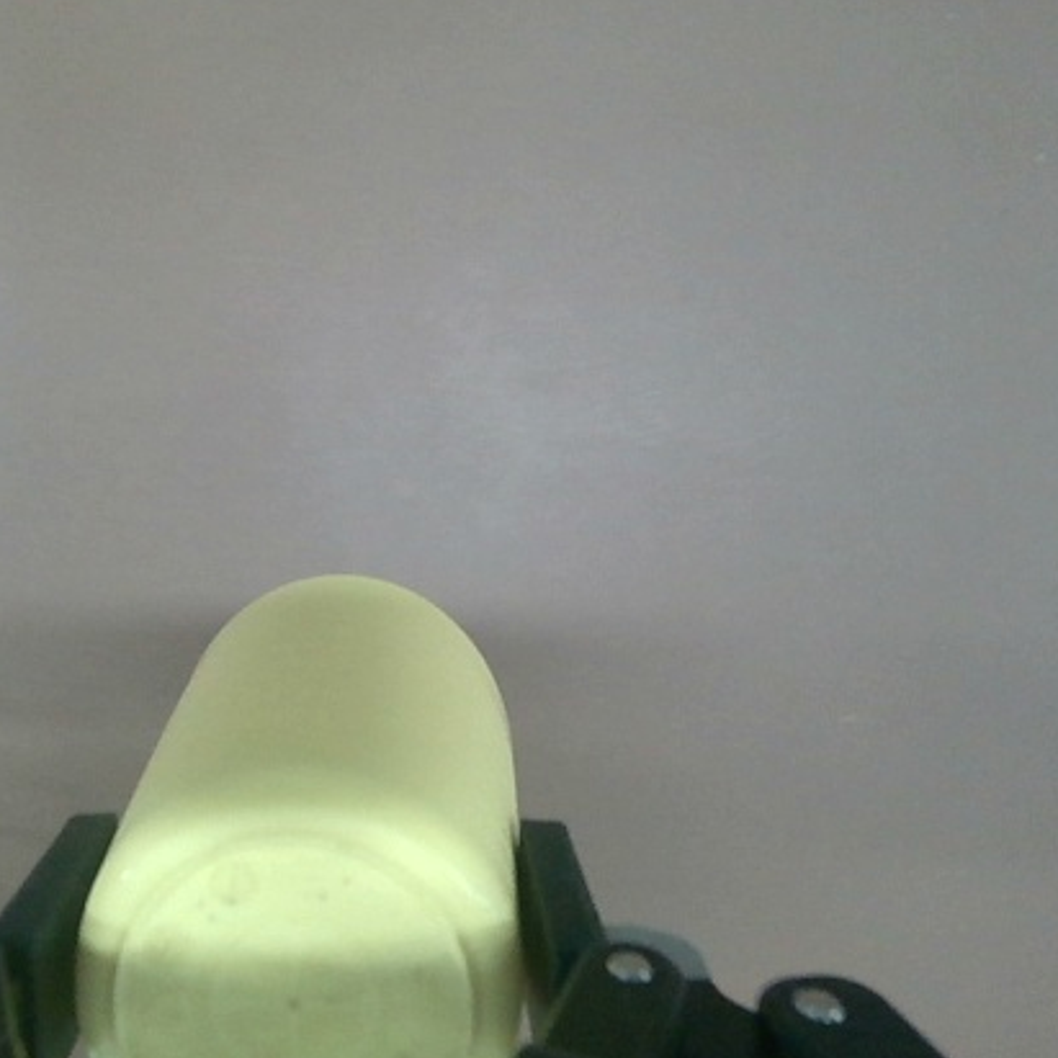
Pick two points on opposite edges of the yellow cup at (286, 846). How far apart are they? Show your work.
Physical size: about 5.6 cm
Edge pixels: (114, 846), (513, 846)
Size in pixels = 513 - 114 = 399 px
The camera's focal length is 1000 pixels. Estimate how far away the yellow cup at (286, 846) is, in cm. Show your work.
Distance = focal length * physical size / size in pixels = 1000 * 5.6 / 399 = 14.0 cm
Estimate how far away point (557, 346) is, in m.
0.395
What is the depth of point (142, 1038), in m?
0.130
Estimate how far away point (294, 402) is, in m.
0.400
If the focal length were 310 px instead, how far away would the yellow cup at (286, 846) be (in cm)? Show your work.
Distance = focal length * physical size / size in pixels = 310 * 5.6 / 399 = 4.4 cm
